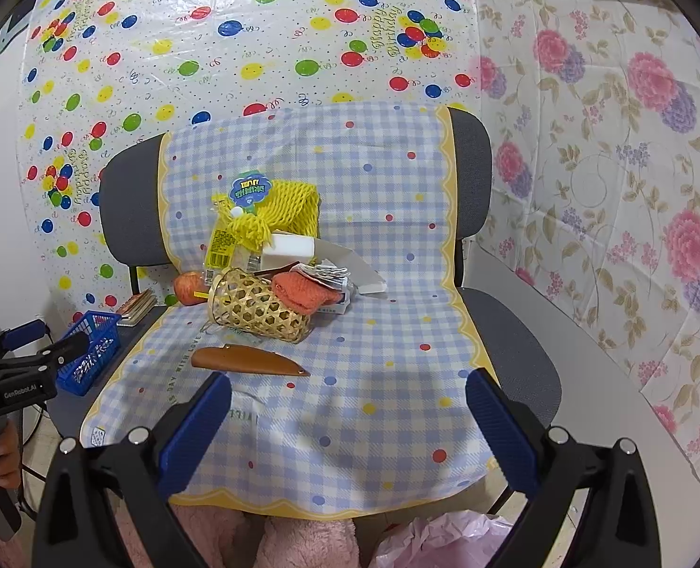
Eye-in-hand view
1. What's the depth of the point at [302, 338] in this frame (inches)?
It's about 16.2 in away.
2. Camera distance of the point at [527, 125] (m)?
0.513 m from the camera.
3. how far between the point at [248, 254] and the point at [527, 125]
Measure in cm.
Best guess: 67.4 cm.
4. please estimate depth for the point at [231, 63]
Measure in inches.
It's about 18.4 in away.
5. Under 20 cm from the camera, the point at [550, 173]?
No.
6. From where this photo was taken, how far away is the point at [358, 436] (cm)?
Roughly 27.6 cm from the viewpoint.
